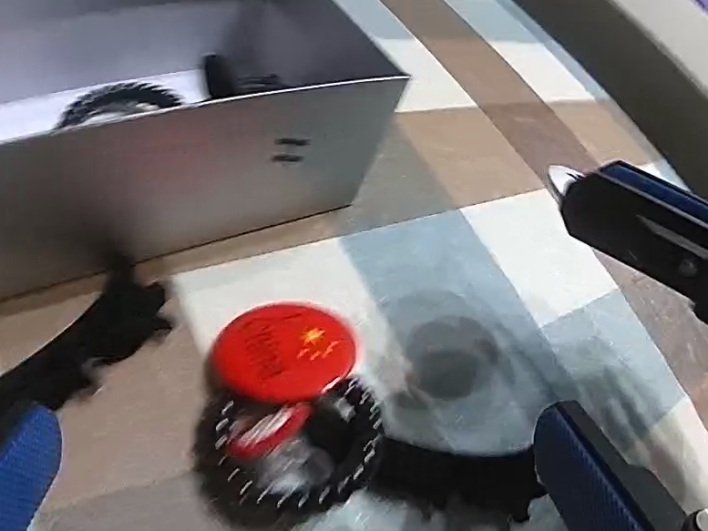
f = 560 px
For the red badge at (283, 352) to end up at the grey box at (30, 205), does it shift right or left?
Left

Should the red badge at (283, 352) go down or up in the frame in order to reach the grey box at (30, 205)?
Up

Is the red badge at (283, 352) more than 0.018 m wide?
Yes

